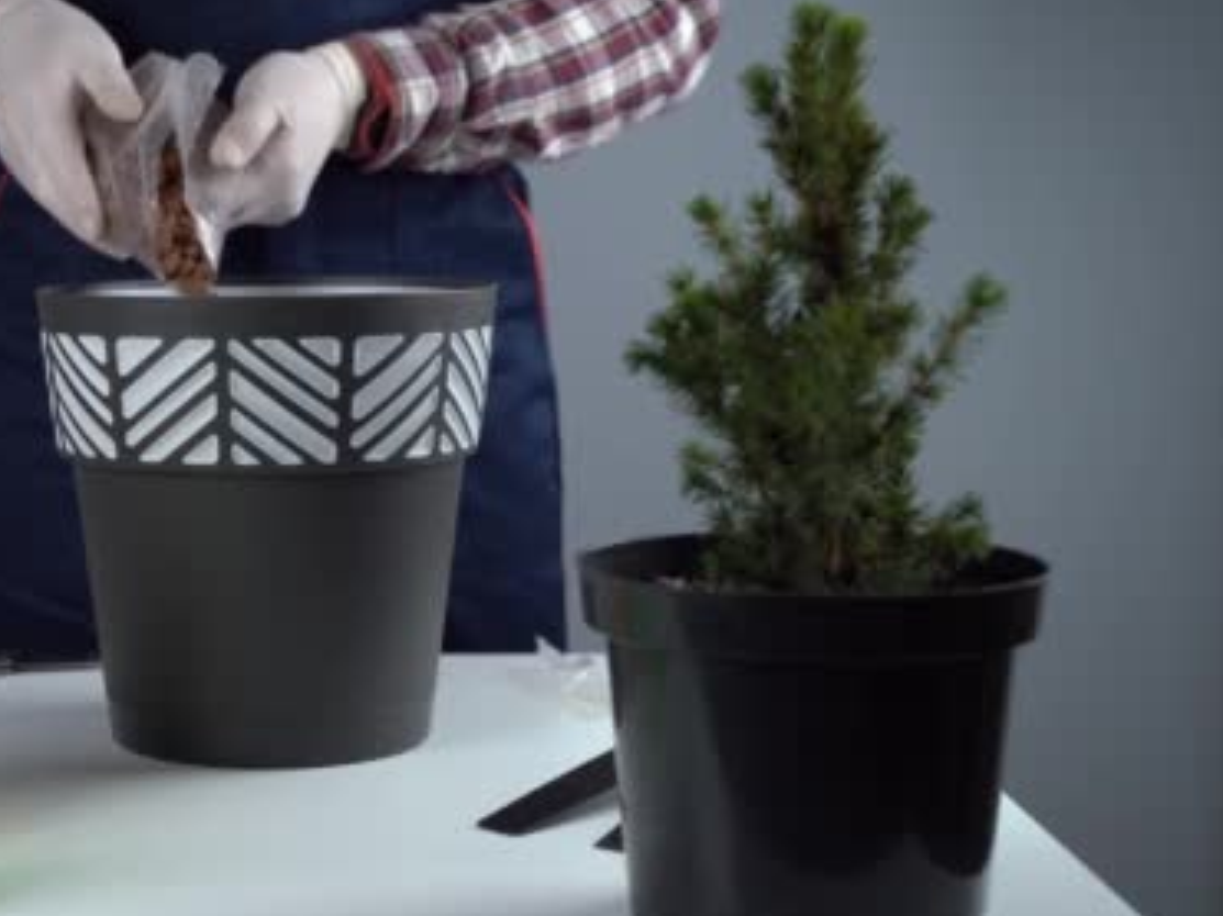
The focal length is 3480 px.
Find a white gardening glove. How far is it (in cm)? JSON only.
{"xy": [51, 100], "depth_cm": 216.3}
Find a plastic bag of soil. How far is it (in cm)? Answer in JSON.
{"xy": [163, 169], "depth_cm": 211.6}
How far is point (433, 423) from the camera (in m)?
1.859
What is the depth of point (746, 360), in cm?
151.9
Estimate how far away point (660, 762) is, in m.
1.524
